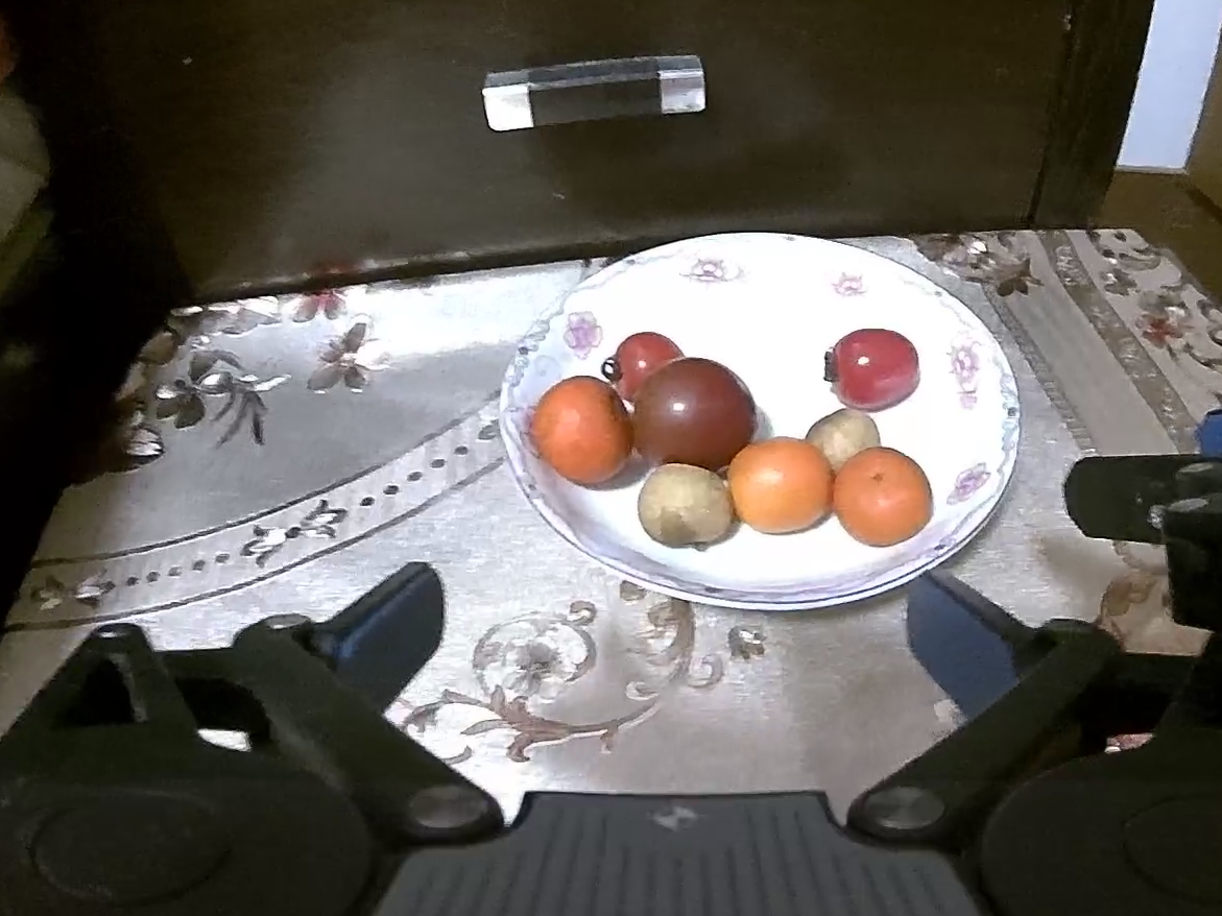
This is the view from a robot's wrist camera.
If the white floral plate @ 929,309 were picked up and set down at the dark red tomato @ 696,413, it would have traveled across the image to the left.
In camera directions, the separate red fruit @ 877,368 must be moved to the white floral plate @ 929,309 by 28 mm to the right, 25 mm up and 23 mm forward.
